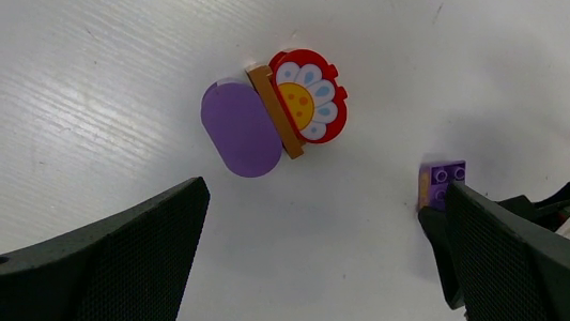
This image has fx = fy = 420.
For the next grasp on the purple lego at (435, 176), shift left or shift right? right
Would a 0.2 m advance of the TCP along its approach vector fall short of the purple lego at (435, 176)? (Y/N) N
